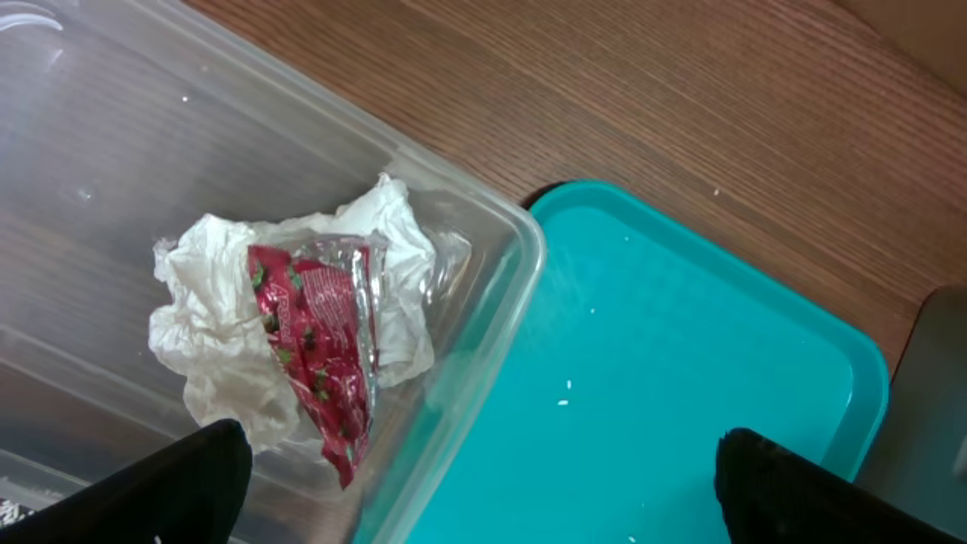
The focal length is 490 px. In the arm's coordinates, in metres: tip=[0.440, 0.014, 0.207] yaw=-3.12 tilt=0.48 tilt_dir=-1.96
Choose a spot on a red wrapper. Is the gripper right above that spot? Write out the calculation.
Red wrapper: pixel (318, 287)
Going straight down, the gripper lands at: (416, 327)
Offset right in the image ≈ -0.049 m
Offset up in the image ≈ 0.023 m
Image right, in the arm's axes = (cos(yaw), sin(yaw)) = (cos(-3.12), sin(-3.12)) = (-1.000, -0.022)
Image up, in the arm's axes = (-sin(yaw), cos(yaw)) = (0.022, -1.000)
Move = offset right × image right + offset up × image up = -0.049 × (-1.000, -0.022) + 0.023 × (0.022, -1.000) = (0.050, -0.022) m
New position = tip + move = (0.440, 0.014) + (0.050, -0.022) = (0.490, -0.008) m
Length of the move = √(0.050² + (-0.022)²) = 0.055 m
Lined up (within 0.02 m)? 0.055 ≥ 0.02, so no
